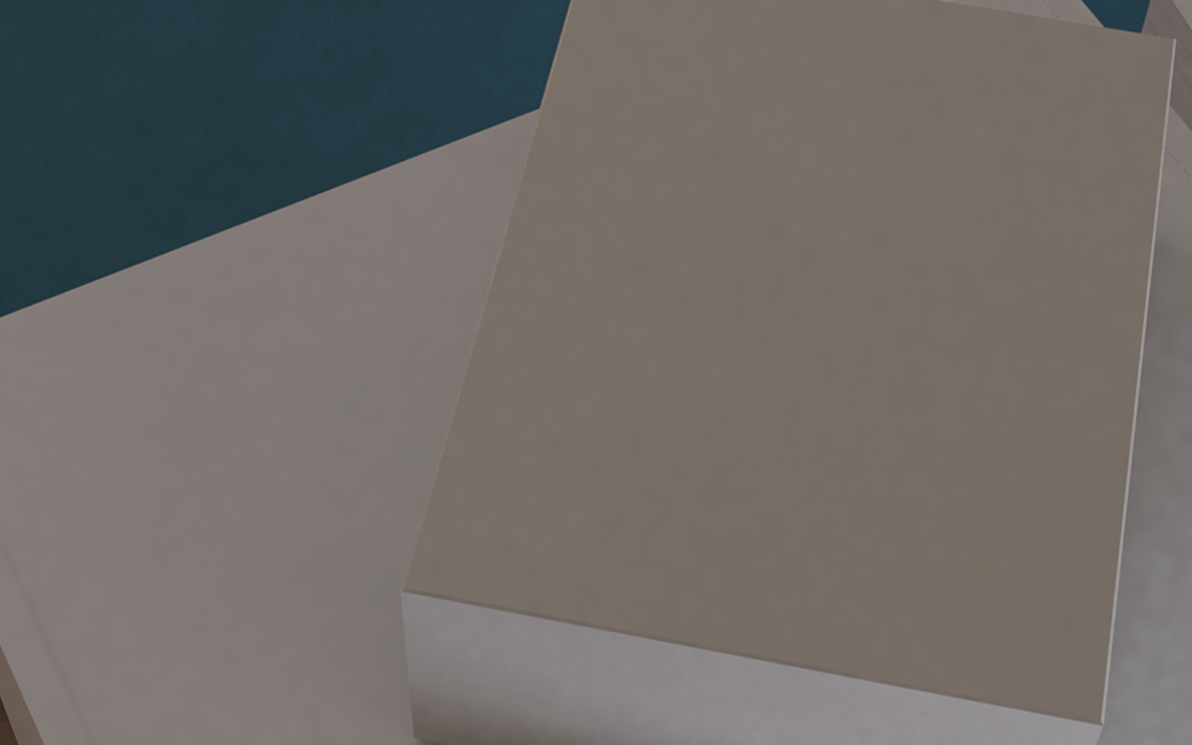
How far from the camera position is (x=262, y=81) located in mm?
2653

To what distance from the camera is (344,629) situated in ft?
2.308

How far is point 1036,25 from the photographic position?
0.726 m

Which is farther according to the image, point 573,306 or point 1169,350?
point 1169,350

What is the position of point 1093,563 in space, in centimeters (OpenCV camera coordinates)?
(12.1, 4.7, 62.7)

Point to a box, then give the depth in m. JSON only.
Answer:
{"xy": [800, 386], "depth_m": 0.655}

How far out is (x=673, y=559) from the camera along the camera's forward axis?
0.625 metres

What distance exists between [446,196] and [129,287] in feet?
0.328

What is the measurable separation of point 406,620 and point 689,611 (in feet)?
0.232

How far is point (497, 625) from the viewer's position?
2.046 ft

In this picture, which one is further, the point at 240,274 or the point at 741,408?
the point at 240,274

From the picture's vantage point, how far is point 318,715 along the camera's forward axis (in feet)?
2.259

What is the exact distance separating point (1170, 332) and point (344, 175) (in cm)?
187.8

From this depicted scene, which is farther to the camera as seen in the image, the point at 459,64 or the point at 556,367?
the point at 459,64

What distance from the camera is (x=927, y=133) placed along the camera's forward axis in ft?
2.306

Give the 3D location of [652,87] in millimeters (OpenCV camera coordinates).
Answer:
(16, -79, 710)

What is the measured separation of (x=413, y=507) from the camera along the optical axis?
2.382 ft

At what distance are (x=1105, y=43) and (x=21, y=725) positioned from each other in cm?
39.4
